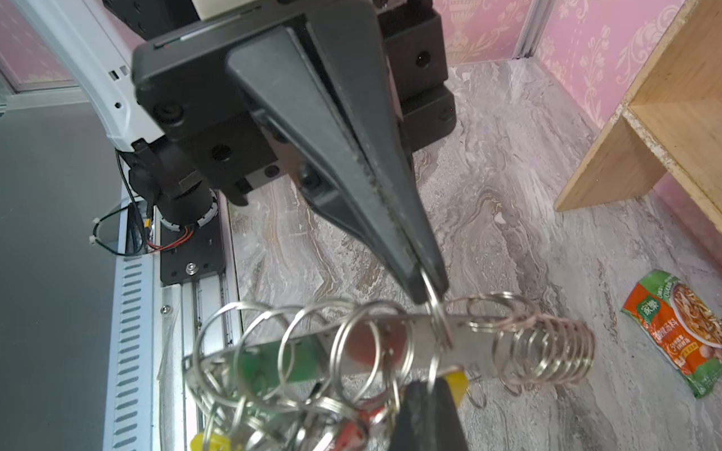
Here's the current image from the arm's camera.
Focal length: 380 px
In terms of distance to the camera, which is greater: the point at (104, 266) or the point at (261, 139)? The point at (104, 266)
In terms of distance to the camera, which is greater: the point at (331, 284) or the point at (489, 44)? The point at (489, 44)
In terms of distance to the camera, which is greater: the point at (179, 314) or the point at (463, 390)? The point at (179, 314)
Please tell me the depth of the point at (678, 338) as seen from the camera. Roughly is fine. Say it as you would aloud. Forty-seven centimetres
